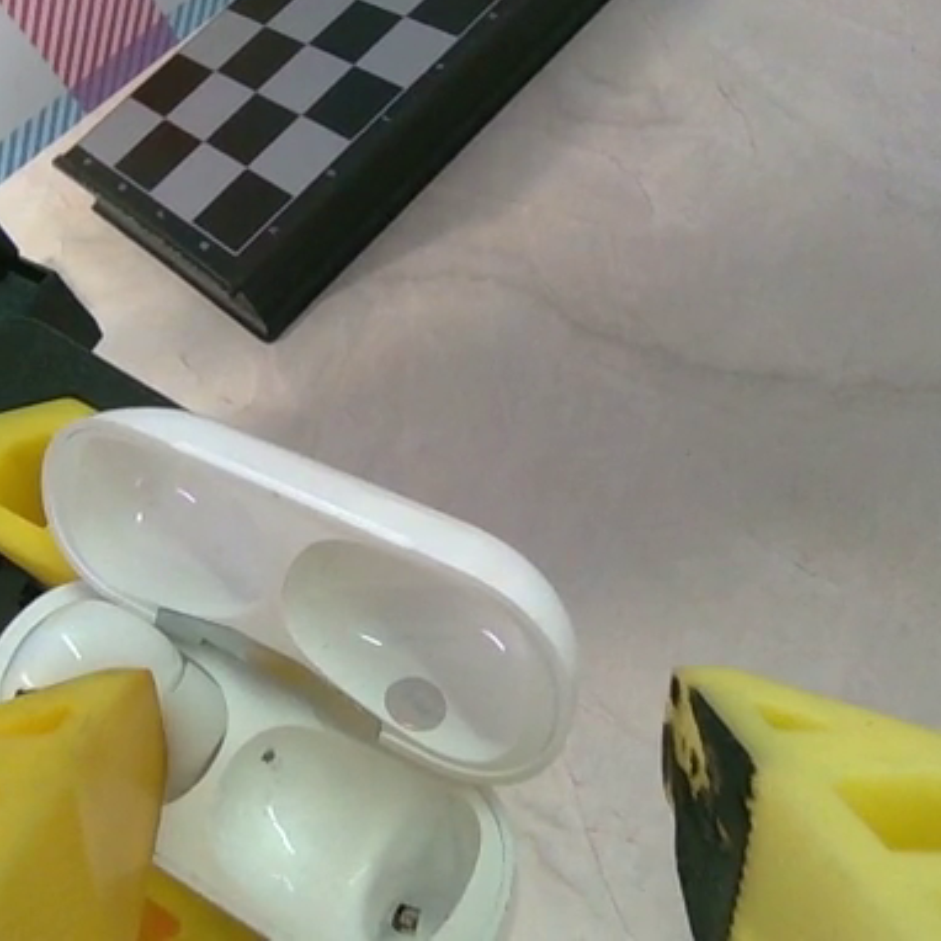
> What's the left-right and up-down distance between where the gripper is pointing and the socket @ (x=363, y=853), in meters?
left by 0.005, down by 0.008
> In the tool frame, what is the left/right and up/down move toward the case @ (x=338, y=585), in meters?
left by 0.007, up by 0.013
